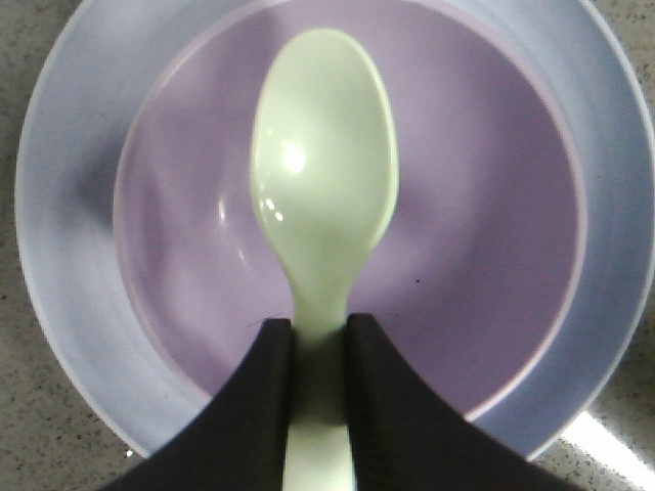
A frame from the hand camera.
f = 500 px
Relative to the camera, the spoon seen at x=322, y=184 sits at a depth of 11.7 centimetres.
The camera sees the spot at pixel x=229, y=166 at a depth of 18.6 centimetres.
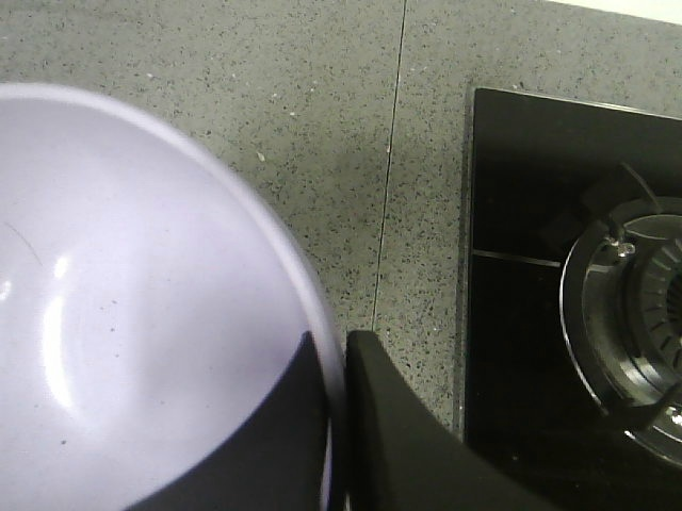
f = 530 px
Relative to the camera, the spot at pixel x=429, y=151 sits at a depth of 39.3 centimetres.
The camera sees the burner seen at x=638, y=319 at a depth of 32.0 centimetres.
